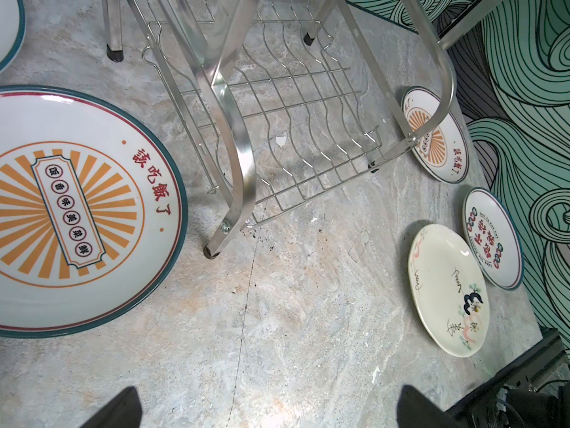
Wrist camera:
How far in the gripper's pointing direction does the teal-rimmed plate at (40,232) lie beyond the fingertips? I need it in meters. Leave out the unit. 0.145
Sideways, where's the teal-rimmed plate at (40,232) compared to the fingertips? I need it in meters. left by 0.188
